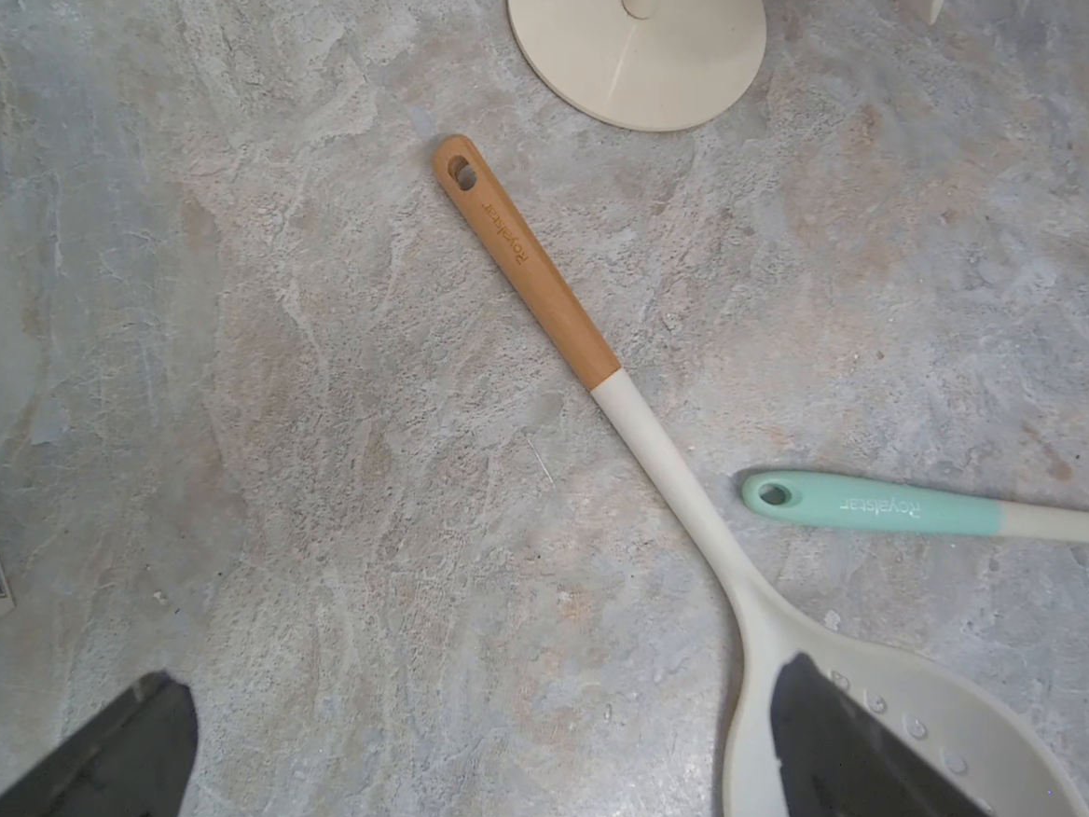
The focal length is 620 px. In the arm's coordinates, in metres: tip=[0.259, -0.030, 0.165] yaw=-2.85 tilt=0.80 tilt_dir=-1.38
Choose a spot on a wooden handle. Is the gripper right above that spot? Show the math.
Wooden handle: pixel (465, 175)
Where the gripper would land: (445, 616)
Offset right in the picture ≈ 0.005 m
Offset up in the picture ≈ 0.172 m
Picture right, in the arm's axes = (cos(yaw), sin(yaw)) = (cos(-2.85), sin(-2.85)) = (-0.958, -0.287)
Picture up, in the arm's axes = (-sin(yaw), cos(yaw)) = (0.287, -0.958)
Move = offset right × picture right + offset up × picture up = 0.005 × (-0.958, -0.287) + 0.172 × (0.287, -0.958) = (0.045, -0.166) m
Target = tip + move = (0.259, -0.030) + (0.045, -0.166) = (0.304, -0.196) m
Length of the move = √(0.045² + (-0.166)²) = 0.172 m
Lined up (within 0.02 m)? 0.172 ≥ 0.02, so no
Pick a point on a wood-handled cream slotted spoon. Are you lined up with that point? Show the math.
Wood-handled cream slotted spoon: pixel (956, 726)
Where the gripper would land: (445, 616)
Offset right in the picture ≈ 0.206 m
Offset up in the picture ≈ -0.041 m
Picture right, in the arm's axes = (cos(yaw), sin(yaw)) = (cos(-2.85), sin(-2.85)) = (-0.958, -0.287)
Picture up, in the arm's axes = (-sin(yaw), cos(yaw)) = (0.287, -0.958)
Move = offset right × picture right + offset up × picture up = 0.206 × (-0.958, -0.287) + (-0.041) × (0.287, -0.958) = (-0.209, -0.020) m
Target = tip + move = (0.259, -0.030) + (-0.209, -0.020) = (0.050, -0.050) m
Length of the move = √((-0.209)² + (-0.020)²) = 0.210 m
Lined up (within 0.02 m)? 0.210 ≥ 0.02, so no
